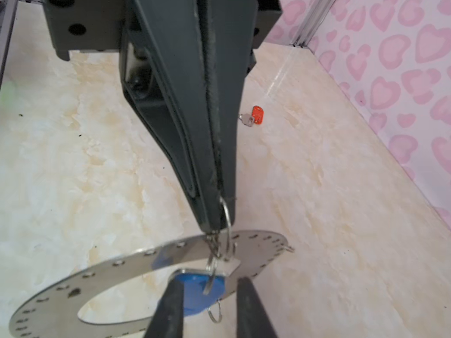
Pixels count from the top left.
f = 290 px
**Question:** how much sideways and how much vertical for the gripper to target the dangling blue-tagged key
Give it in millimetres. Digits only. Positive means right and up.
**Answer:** -3, -33

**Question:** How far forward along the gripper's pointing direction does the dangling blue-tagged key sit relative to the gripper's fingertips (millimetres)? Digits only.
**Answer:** 20

